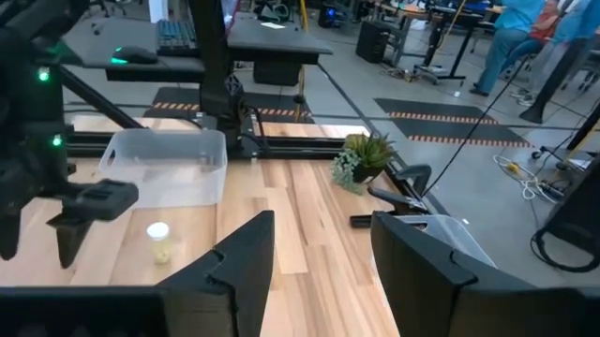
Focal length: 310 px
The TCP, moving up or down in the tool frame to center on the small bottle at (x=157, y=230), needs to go 162 mm down.
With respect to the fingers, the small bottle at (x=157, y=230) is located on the left.
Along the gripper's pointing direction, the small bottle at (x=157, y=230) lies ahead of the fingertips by 255 mm.
